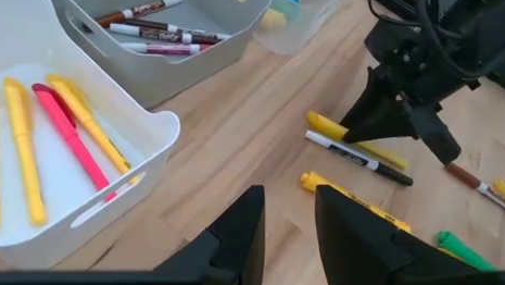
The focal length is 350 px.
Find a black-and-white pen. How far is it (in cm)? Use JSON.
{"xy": [326, 143], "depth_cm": 39.5}
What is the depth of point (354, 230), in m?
0.075
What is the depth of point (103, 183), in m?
0.285
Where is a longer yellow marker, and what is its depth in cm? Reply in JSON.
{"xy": [502, 187], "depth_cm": 45.6}
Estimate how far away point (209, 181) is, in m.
0.328
